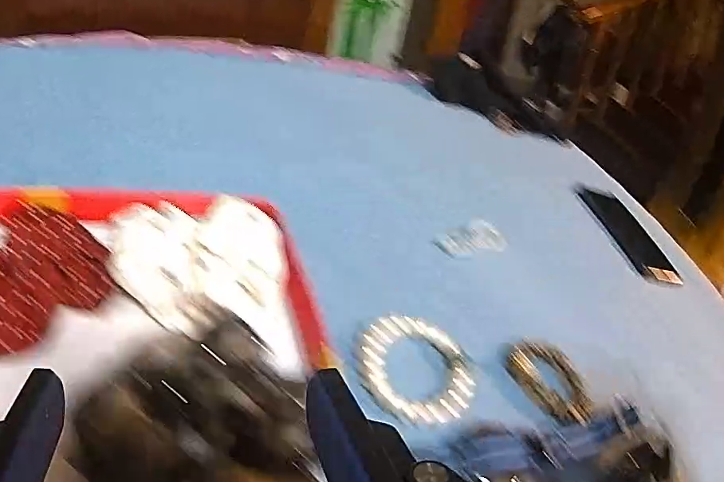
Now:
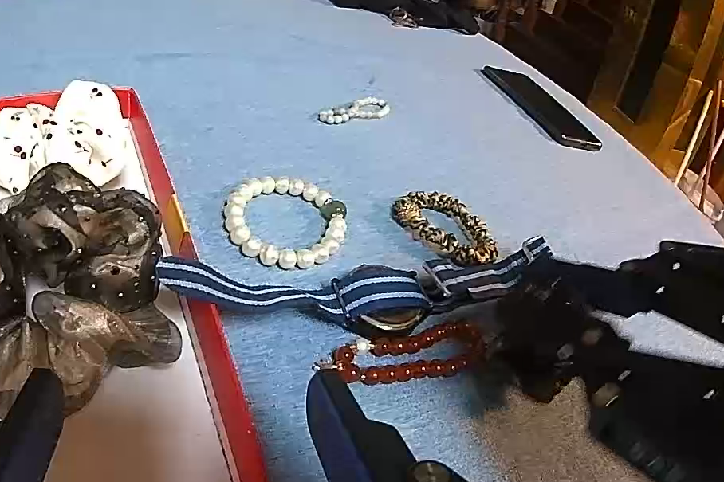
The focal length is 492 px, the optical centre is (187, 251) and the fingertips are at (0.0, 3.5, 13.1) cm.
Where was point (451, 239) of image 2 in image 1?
[554, 394]
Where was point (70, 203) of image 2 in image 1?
[253, 375]
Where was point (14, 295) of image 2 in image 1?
[179, 456]
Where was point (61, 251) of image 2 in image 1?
[241, 425]
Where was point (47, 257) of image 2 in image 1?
[223, 427]
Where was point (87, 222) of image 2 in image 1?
[272, 400]
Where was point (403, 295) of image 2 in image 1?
[515, 458]
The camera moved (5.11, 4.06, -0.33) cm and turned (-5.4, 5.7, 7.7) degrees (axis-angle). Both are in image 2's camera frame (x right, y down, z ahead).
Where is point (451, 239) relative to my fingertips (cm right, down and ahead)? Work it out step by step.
Same point in image 1: (554, 394)
Lens distortion: too large to triangulate
Depth: about 23.8 cm
Right of the camera: about 14.3 cm
Down from the camera: about -0.6 cm
Offset = (right, down, depth) - fingertips = (14.3, -0.6, 23.8) - (0.0, 3.5, 13.1) = (14.3, -4.1, 10.7) cm
Would the fingertips close on that exact spot? no
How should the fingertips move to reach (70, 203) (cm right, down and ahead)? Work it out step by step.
Same point in image 1: (253, 375)
Lens distortion: small
With the camera's turn undone = (253, 375) rotated by (5.4, -5.7, -7.7) degrees = (216, 319)
Disparity in x = 216 - 70 = 146 px
Pixels from centre = 216 - 187 = 29 px
Depth = (focal length * move right - pixels from centre * move ahead) / disparity = (492 * 5.11 - 29 * (-0.33)) / 146 = (2514.12 - (-9.57)) / 146 = 2523.69 / 146 = 17.3 cm
Right of the camera = (x - centre x) * depth / focal length = (70 - 187) * 17.3 / 492 = -4.1 cm
Down from the camera = (y - centre y) * depth / focal length = (203 - 251) * 17.3 / 492 = -1.7 cm
Offset = (right, down, depth) - fingertips = (-4.1, -1.7, 17.3) - (0.0, 3.5, 13.1) = (-4.1, -5.2, 4.2) cm
Would the fingertips close on that exact spot? no
